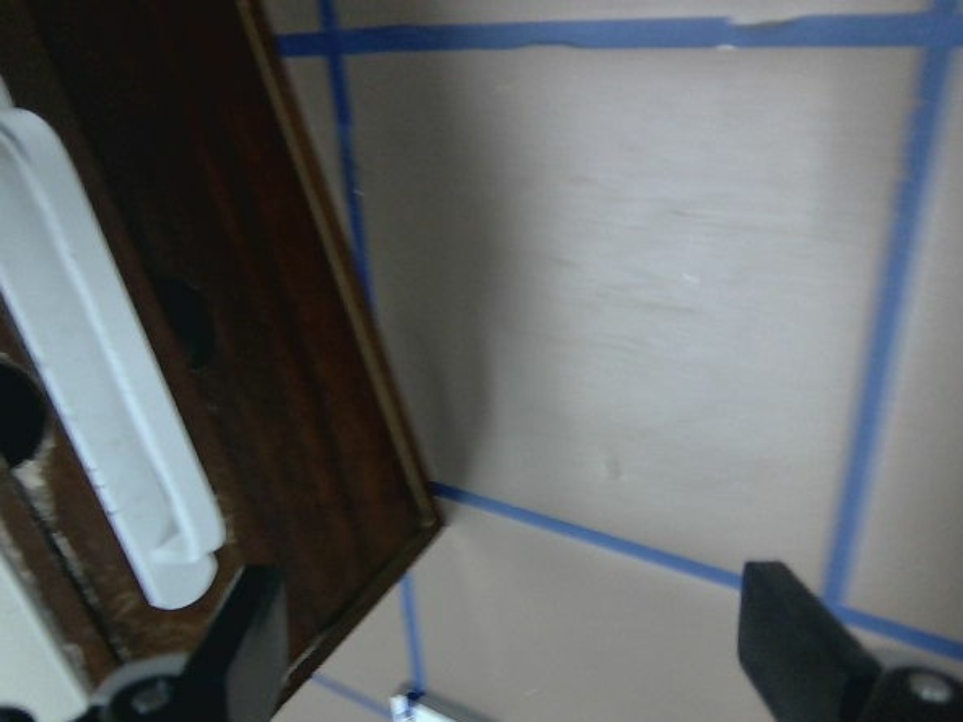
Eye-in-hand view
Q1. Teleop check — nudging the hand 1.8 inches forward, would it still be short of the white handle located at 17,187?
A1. yes

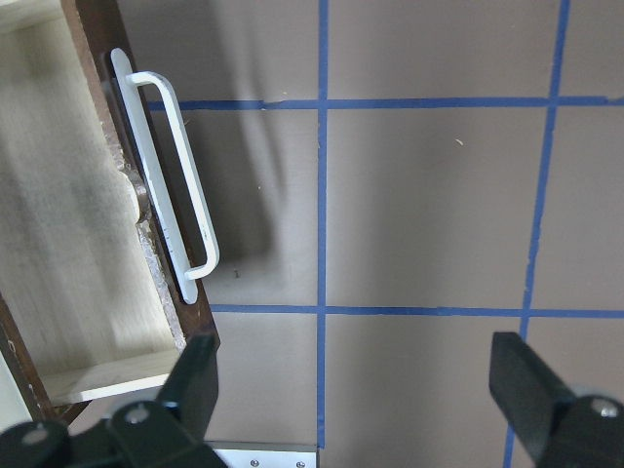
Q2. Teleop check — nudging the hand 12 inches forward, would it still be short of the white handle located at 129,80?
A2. no

